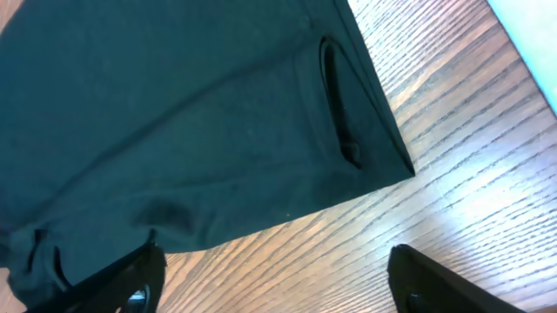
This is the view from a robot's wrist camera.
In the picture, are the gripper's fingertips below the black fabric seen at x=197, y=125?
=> Yes.
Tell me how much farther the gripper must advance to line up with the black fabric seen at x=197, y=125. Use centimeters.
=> 16.1 centimeters.
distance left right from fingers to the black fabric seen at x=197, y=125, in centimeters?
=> Left 6.9 centimeters.
